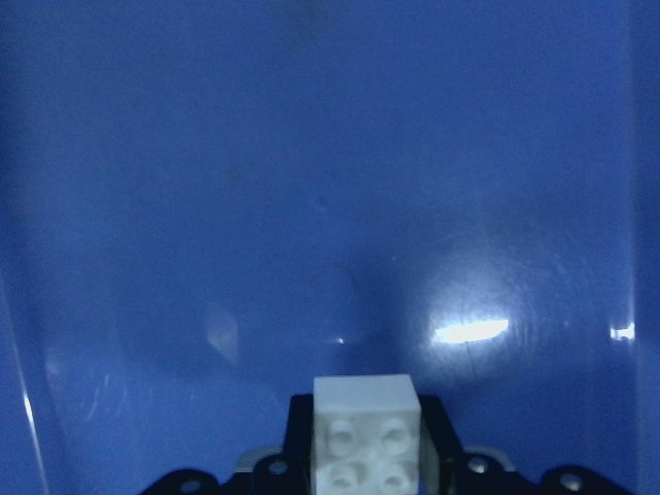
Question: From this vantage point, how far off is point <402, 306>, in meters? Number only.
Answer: 0.178

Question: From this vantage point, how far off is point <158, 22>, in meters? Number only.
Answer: 0.159

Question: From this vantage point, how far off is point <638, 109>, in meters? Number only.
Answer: 0.173

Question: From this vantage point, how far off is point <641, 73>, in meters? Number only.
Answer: 0.170

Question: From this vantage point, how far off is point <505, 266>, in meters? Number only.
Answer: 0.179

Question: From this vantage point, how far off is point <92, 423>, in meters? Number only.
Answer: 0.176

